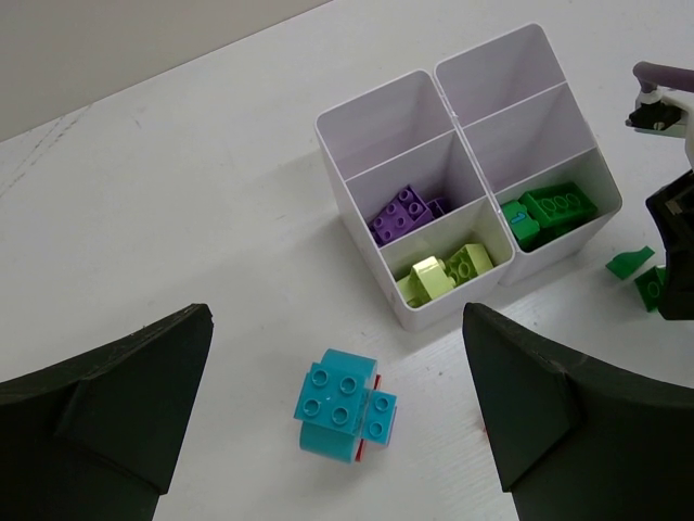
<question>To slide the green brick near x=557, y=205 away from the purple brick near x=406, y=212, which way do I push it, right or left, from the camera's view?
[A] left [B] right</question>
<answer>[B] right</answer>
<question>Would nudging the purple brick near x=406, y=212 rightward in the camera's view give it more room from the green brick near x=557, y=205?
[A] yes [B] no</question>
<answer>[B] no</answer>
